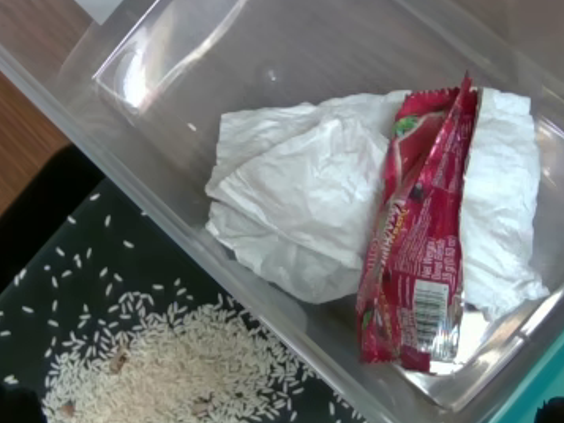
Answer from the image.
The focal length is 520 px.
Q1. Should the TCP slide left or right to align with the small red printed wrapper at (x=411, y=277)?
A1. Right

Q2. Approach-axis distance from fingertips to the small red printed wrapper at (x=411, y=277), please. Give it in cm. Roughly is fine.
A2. 14 centimeters

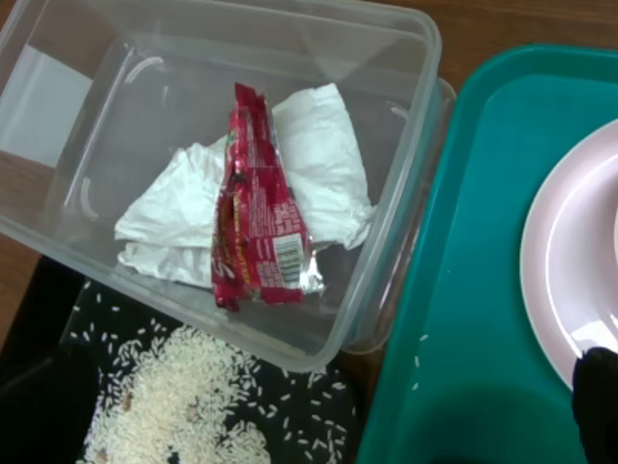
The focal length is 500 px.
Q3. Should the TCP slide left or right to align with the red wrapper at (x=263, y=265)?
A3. Left

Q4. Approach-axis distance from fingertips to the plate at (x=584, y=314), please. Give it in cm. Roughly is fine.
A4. 15 centimeters

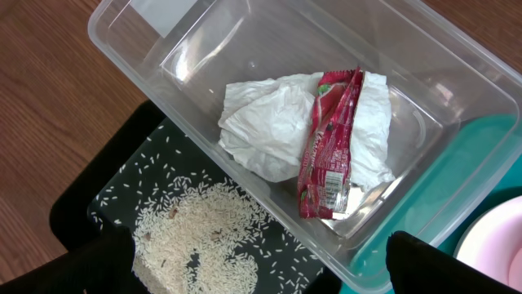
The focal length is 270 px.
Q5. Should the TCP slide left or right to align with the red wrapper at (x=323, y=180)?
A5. Right

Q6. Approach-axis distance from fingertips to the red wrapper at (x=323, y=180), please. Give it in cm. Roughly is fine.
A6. 13 centimeters

